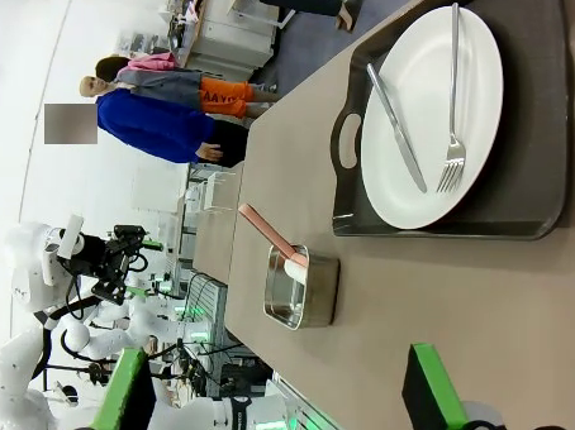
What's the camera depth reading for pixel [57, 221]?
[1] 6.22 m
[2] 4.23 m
[2]
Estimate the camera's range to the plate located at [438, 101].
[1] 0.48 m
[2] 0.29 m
[1]
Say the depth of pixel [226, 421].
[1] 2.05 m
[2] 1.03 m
[2]
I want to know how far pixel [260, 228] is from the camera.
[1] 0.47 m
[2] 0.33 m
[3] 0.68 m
[3]
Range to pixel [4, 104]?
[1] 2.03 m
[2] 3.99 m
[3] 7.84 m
[2]
